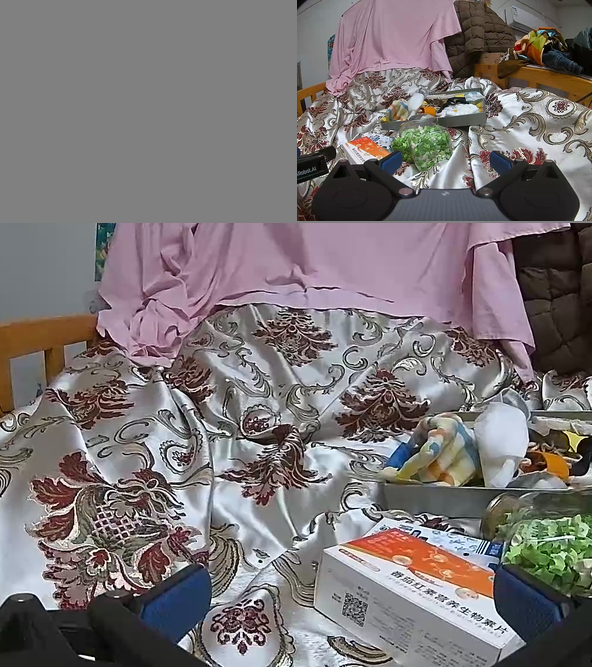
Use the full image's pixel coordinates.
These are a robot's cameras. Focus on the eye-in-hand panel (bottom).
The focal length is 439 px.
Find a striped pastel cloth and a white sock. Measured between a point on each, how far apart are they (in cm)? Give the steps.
Striped pastel cloth: at (444, 452), depth ≈ 46.9 cm
White sock: at (501, 440), depth ≈ 44.7 cm
Offset in the image plane ≈ 6.1 cm
Depth offset = 46.9 - 44.7 = 2.2 cm
Total distance = √(offset in the image plane² + depth offset²) = √(6.1² + 2.2²) = 6.5 cm
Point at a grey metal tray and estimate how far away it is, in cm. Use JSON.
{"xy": [445, 501], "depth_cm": 42.8}
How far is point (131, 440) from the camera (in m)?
0.430
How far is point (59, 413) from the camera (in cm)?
38.5
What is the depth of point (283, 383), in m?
0.702
